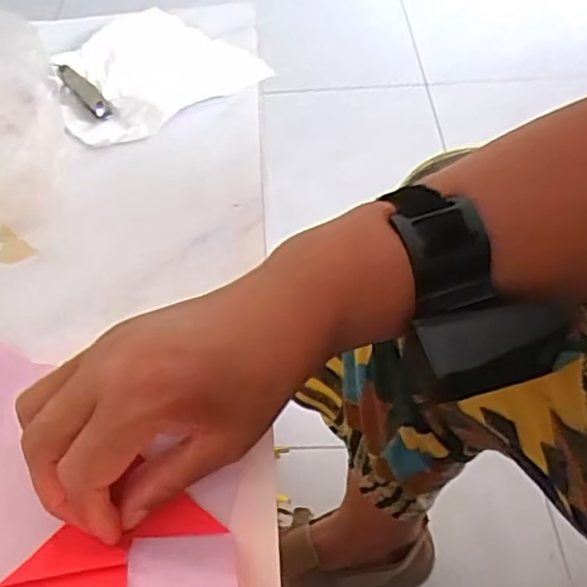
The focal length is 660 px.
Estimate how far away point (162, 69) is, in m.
0.478
